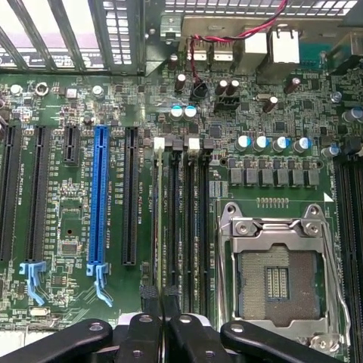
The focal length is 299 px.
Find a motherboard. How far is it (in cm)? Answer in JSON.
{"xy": [68, 98], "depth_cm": 21.5}
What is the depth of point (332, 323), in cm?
18.7
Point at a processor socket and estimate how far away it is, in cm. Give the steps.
Pixel: (278, 271)
Edges: (219, 278), (338, 278)
Size in pixels = 338 - 219 = 119 px
True size ~ 7.5 cm
Depth = focal length * true size / size in pixels = 299 * 7.5 / 119 = 18.8 cm
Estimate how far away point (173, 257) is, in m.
0.195
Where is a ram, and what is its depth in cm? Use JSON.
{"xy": [159, 227], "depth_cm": 19.9}
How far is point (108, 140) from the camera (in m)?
0.205
